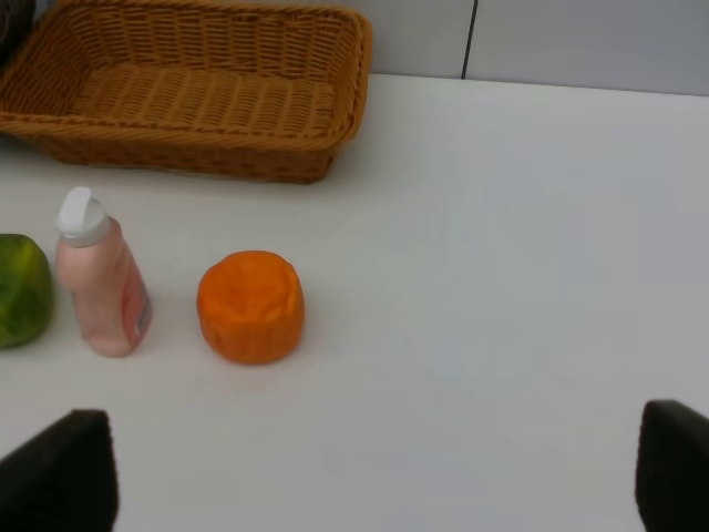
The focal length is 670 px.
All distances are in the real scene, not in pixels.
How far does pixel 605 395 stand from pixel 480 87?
1.113ft

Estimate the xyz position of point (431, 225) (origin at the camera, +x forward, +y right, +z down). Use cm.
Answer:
(51.5, 6.1, -3.5)

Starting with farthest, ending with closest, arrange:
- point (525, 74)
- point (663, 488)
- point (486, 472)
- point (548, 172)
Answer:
point (525, 74), point (548, 172), point (486, 472), point (663, 488)

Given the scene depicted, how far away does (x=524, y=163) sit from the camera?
0.565m

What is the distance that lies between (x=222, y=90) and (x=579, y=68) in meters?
0.332

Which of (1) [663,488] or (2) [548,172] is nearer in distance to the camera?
(1) [663,488]

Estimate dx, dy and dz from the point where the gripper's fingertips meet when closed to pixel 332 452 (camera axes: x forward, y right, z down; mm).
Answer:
(269, -16, 75)

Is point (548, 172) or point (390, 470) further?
point (548, 172)

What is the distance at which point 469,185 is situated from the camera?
21.50 inches

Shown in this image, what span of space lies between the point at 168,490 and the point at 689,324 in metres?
0.348

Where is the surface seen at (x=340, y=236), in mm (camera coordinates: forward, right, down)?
(506, -9, -26)

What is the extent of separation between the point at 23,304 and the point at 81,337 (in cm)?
4.3

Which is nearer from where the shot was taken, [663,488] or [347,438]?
[663,488]

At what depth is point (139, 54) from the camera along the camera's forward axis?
638mm

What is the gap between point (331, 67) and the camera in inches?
24.40

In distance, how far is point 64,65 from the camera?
0.598 m

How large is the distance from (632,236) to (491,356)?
16.3 centimetres

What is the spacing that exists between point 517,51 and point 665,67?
0.437 feet

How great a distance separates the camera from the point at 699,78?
0.616 metres

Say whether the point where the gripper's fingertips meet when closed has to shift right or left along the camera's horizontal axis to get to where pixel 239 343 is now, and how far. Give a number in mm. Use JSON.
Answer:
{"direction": "left", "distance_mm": 73}

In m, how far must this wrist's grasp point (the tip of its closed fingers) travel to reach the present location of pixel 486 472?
0.284

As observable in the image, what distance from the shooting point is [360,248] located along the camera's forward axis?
498 mm

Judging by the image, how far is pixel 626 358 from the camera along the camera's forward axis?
0.433 m

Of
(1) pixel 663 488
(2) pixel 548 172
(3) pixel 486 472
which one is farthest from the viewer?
(2) pixel 548 172

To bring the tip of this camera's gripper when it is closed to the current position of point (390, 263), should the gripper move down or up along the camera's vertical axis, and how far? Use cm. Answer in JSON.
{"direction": "up", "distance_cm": 3.6}

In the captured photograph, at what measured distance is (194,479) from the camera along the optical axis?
1.238ft

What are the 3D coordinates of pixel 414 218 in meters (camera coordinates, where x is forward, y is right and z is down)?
(0.520, 0.049, -0.040)
